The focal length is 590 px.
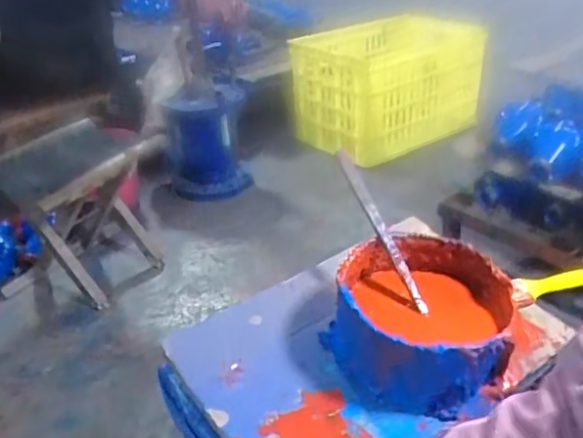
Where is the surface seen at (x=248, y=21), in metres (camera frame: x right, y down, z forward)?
(-0.122, -0.564, 1.677)

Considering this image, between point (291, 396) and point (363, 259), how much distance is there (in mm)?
153

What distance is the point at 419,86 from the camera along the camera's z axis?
4.803 ft

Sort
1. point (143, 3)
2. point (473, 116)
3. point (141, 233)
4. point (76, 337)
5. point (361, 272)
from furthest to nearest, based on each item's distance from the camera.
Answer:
point (143, 3), point (473, 116), point (141, 233), point (76, 337), point (361, 272)

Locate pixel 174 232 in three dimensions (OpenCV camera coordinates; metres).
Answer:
(-0.263, 0.030, 1.318)

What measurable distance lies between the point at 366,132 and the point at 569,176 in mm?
650

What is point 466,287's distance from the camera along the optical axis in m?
0.62

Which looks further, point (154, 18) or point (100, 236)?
point (154, 18)

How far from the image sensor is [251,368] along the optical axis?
0.60m

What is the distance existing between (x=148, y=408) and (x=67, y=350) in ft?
0.69

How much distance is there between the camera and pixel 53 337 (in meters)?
1.04

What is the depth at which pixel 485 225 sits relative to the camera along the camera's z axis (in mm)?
1063

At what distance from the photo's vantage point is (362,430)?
539 mm

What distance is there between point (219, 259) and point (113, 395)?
37.8 centimetres

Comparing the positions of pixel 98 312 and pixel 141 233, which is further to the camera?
pixel 141 233

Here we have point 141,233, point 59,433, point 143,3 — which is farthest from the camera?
point 143,3

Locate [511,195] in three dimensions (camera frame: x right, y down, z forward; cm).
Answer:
(37.1, -4.1, 99.0)

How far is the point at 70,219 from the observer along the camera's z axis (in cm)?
107.6

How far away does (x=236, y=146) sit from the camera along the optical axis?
57.01 inches

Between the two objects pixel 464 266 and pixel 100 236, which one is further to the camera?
pixel 100 236

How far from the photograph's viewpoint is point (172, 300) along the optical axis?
3.661ft

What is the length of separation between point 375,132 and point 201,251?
556 millimetres

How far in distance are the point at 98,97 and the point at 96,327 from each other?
0.82 m
